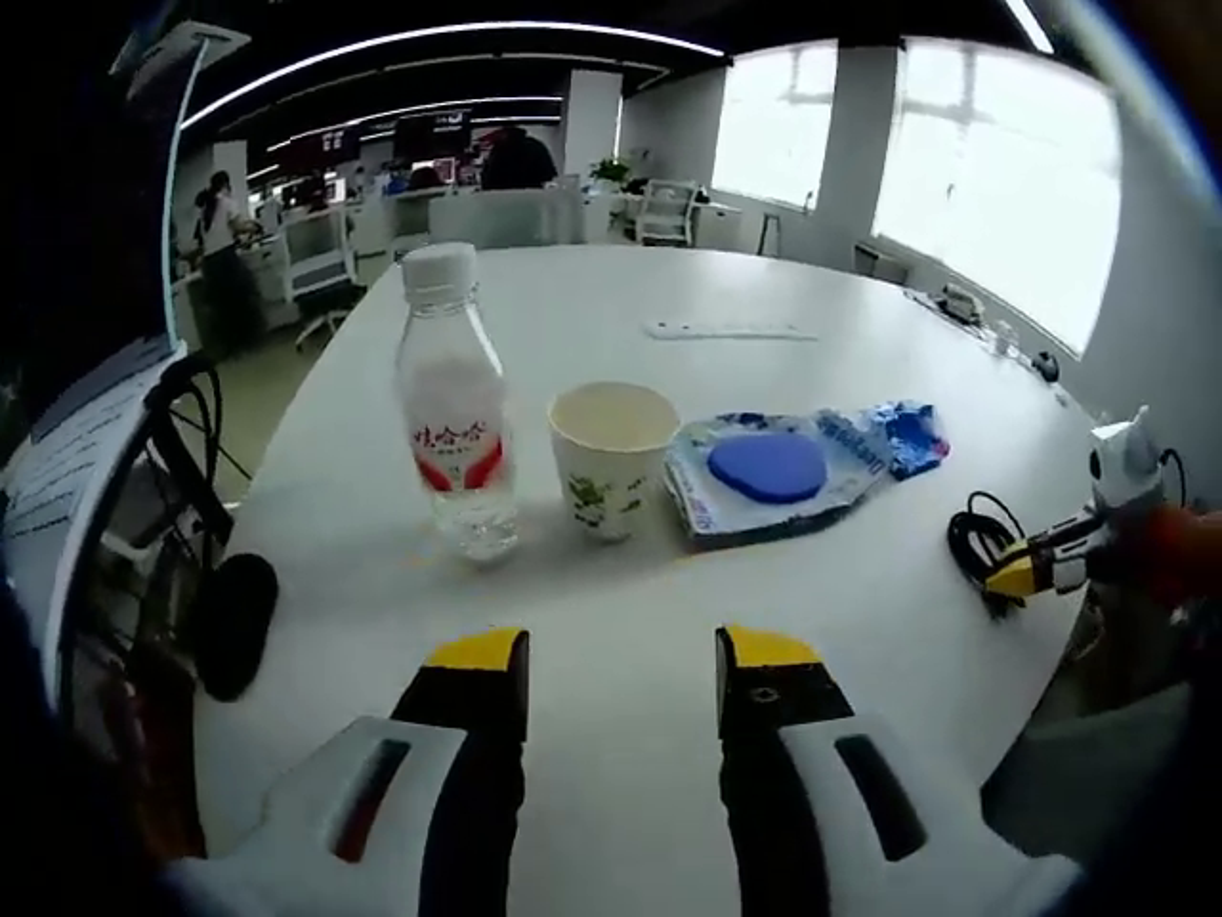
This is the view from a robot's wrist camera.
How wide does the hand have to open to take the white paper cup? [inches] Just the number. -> 2.2
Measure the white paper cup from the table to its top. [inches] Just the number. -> 3.0
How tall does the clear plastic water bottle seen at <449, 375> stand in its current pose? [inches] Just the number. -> 6.7
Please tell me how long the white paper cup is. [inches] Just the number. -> 3.7
